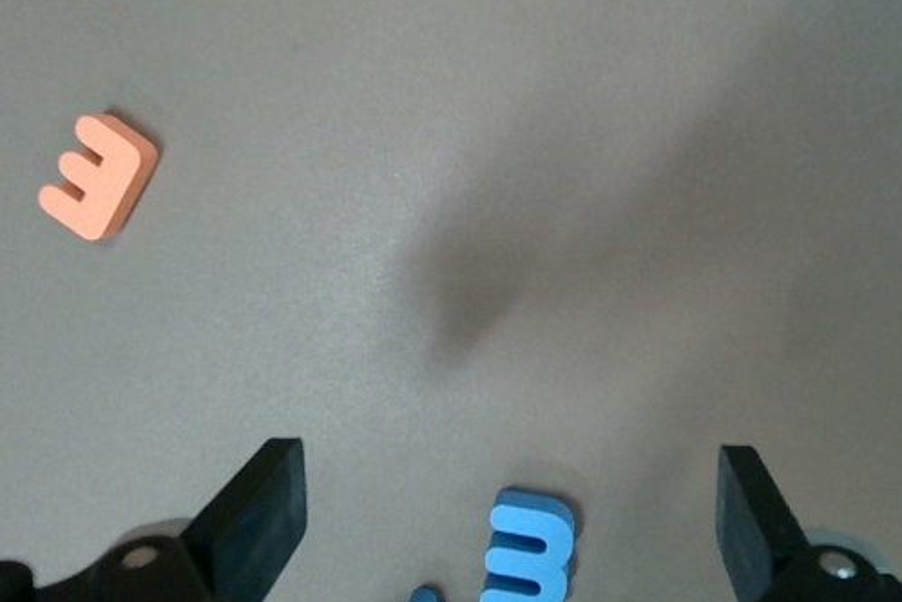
Robot, how far are your fingertips from the orange letter in cm?
13.4 cm.
